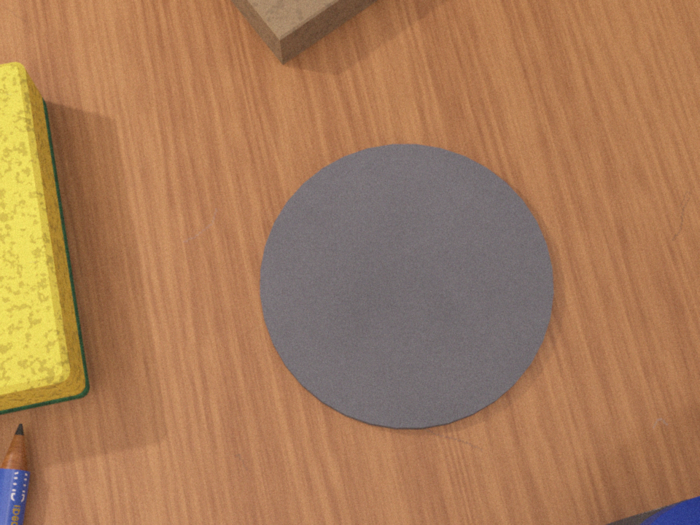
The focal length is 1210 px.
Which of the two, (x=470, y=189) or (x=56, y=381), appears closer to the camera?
(x=56, y=381)

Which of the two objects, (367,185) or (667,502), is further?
(367,185)

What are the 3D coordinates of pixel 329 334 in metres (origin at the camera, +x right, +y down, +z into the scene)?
(-0.007, 0.024, 0.411)

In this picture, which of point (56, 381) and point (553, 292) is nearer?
point (56, 381)

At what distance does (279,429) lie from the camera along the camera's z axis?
1.334 ft

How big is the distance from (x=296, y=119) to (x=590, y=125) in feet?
0.350

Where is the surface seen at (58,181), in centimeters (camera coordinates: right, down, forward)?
(-10.4, -2.9, 43.0)

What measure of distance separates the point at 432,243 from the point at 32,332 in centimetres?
13.8

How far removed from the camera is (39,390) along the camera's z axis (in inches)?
15.10

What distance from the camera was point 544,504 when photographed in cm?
40.0

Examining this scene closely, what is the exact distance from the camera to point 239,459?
404 mm

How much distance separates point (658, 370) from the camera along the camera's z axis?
1.353 feet

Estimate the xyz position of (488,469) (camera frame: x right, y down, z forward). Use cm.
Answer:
(4.6, 6.9, 40.3)

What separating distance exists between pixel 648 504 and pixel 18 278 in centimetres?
21.9

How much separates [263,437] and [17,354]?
8.5 cm

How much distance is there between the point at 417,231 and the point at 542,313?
52mm

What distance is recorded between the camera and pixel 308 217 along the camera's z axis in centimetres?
42.3

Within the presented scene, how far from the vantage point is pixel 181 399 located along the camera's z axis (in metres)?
0.409

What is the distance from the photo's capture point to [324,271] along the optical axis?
41.7 cm

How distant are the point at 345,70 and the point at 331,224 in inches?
2.40

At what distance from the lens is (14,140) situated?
399mm
